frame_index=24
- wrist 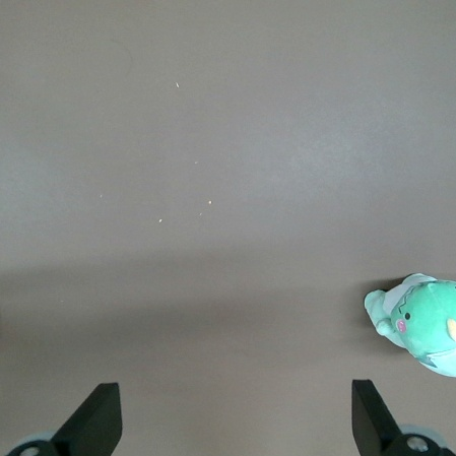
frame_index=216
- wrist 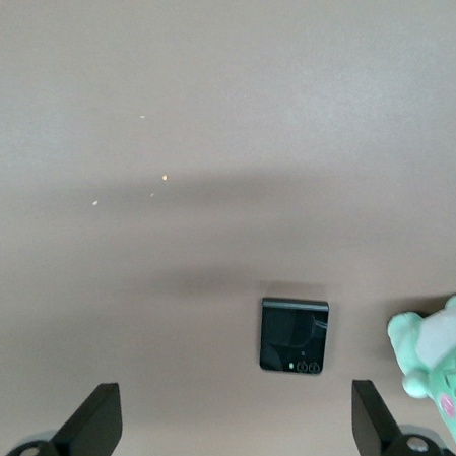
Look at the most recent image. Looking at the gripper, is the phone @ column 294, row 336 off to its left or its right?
Should be right.
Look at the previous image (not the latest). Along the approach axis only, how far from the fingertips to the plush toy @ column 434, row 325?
26.5cm forward.
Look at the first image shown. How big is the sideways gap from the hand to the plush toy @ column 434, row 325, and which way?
20.5cm to the right, roughly.
